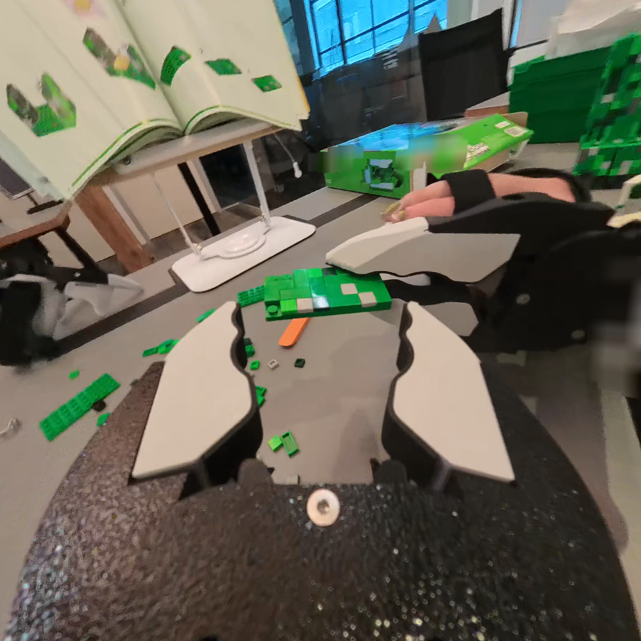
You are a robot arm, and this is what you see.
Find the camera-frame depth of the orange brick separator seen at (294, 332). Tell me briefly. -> 263 millimetres, roughly.
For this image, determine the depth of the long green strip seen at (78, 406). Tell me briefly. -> Maybe 252 millimetres.
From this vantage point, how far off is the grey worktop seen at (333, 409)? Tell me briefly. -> Around 197 millimetres.
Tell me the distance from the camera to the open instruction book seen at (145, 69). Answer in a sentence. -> I'd say 289 millimetres.
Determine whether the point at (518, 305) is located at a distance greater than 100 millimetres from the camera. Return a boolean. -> true
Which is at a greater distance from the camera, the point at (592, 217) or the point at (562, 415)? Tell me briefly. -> Looks like the point at (562, 415).
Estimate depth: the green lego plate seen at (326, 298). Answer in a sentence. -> It's about 136 millimetres away.
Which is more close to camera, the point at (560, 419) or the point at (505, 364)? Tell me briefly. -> Going with the point at (560, 419).
